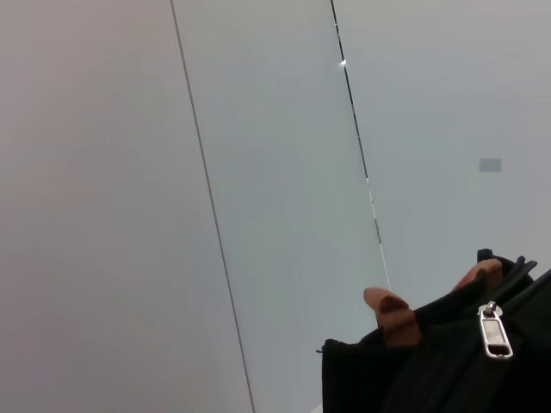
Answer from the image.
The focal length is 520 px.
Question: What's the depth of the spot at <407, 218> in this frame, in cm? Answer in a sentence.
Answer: The z-distance from the camera to the spot at <407, 218> is 90.4 cm.

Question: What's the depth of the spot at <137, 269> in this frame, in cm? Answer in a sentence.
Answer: The z-distance from the camera to the spot at <137, 269> is 50.4 cm.

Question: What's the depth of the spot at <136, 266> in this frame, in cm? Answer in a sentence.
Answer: The z-distance from the camera to the spot at <136, 266> is 50.5 cm.

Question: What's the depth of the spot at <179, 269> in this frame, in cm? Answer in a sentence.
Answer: The z-distance from the camera to the spot at <179, 269> is 54.9 cm.

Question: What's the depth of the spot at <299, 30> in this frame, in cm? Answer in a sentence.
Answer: The z-distance from the camera to the spot at <299, 30> is 82.6 cm.

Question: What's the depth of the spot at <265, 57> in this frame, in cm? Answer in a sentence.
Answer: The z-distance from the camera to the spot at <265, 57> is 73.9 cm.

